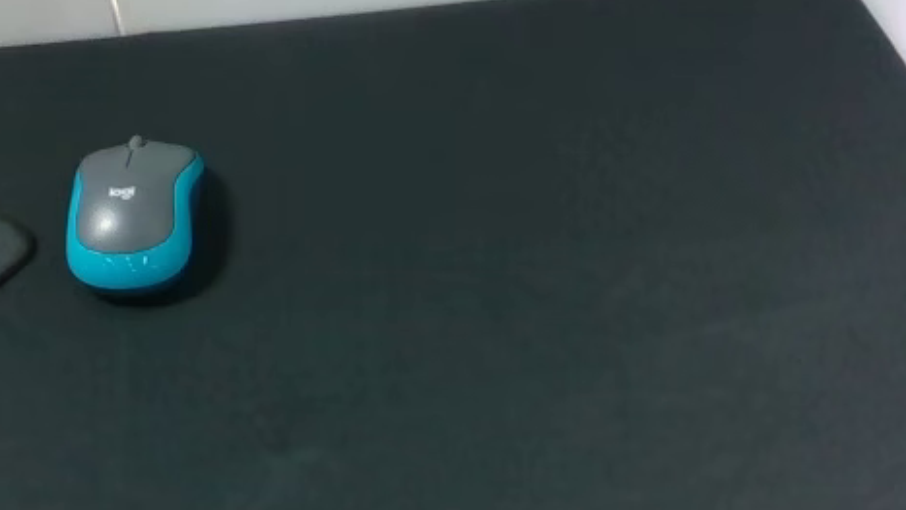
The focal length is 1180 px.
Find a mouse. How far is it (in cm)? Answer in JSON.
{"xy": [134, 191], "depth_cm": 50.2}
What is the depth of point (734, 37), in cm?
60.4
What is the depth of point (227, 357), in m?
0.481
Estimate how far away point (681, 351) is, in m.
0.464
